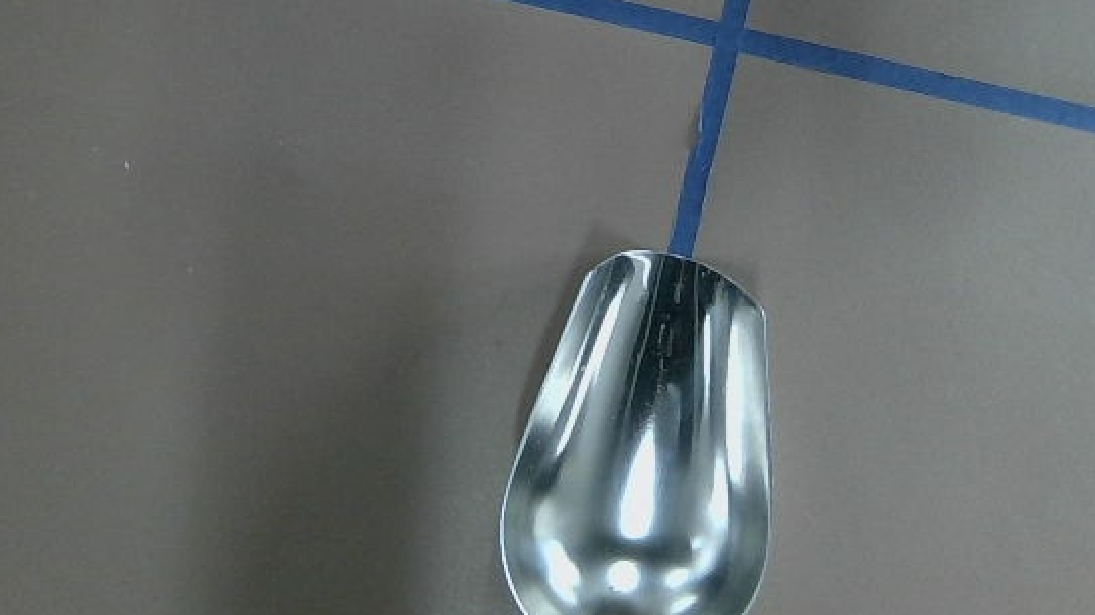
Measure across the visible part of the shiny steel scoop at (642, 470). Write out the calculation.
Actual size ~ 9.7 cm
Edge pixels: (513, 470), (769, 470)
Size in the image = 769 - 513 = 256 px
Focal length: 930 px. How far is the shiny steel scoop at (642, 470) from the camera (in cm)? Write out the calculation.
Distance = focal length * actual size / size in the image = 930 * 9.7 / 256 = 35.2 cm
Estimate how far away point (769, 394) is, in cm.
37.1
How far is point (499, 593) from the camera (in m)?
0.37
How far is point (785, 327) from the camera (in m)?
0.37
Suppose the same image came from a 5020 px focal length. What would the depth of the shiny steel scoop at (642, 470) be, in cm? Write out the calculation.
Distance = focal length * actual size / size in the image = 5020 * 9.7 / 256 = 190.2 cm
